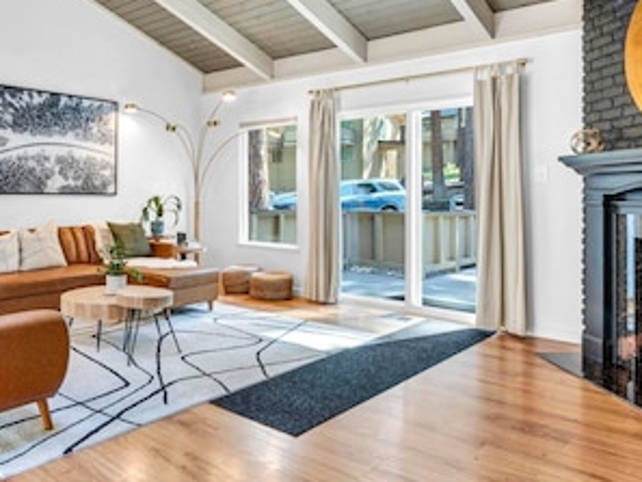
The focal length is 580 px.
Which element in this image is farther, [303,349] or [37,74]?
[37,74]

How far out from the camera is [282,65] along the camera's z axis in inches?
252

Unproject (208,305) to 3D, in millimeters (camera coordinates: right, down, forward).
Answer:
(-1152, 632, 5697)

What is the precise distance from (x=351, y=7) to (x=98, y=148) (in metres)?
2.97

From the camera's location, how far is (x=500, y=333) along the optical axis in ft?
16.8

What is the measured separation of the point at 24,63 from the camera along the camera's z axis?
16.7 ft

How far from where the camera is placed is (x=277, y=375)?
12.2 feet

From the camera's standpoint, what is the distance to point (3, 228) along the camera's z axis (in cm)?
511

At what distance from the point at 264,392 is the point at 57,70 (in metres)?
4.04

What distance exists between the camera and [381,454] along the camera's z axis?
9.02ft

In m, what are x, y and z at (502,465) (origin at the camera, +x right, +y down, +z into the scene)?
(0.73, 0.94, 2.74)

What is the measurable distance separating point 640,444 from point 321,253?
11.5ft

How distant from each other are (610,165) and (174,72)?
15.4 feet

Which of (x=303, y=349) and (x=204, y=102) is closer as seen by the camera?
(x=303, y=349)

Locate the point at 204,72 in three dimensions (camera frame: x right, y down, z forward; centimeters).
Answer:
(-150, -214, 700)

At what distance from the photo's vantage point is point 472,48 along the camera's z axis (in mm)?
5223

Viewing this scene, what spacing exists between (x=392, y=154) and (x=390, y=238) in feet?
4.23

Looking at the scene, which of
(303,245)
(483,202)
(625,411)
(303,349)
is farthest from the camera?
(303,245)

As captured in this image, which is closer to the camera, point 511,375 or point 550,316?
point 511,375

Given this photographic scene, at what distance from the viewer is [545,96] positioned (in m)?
4.98

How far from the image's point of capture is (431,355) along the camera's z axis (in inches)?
173

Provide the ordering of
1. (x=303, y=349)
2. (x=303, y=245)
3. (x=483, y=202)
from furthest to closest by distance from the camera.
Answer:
1. (x=303, y=245)
2. (x=483, y=202)
3. (x=303, y=349)

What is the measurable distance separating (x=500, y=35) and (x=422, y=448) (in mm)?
3631
